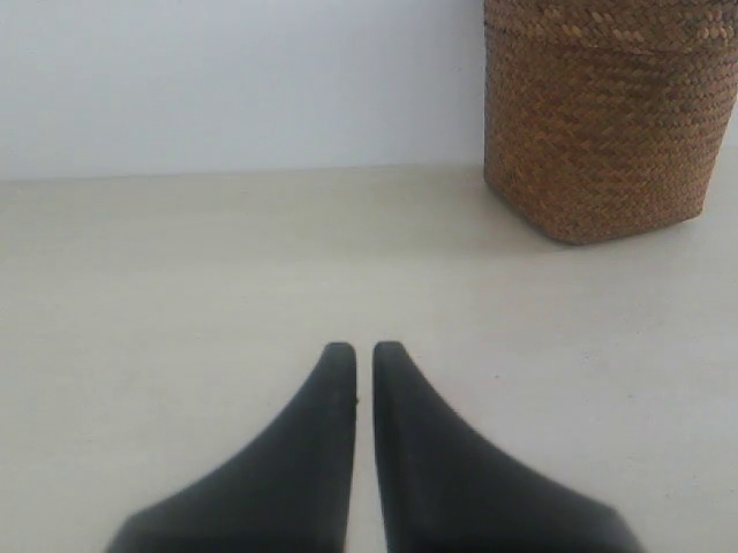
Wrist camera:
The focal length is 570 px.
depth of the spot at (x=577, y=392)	14.5 inches.
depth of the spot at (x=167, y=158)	26.1 inches.
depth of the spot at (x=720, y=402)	14.1 inches.
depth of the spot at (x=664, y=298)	17.7 inches.
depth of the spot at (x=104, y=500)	12.0 inches.
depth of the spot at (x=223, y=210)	23.4 inches.
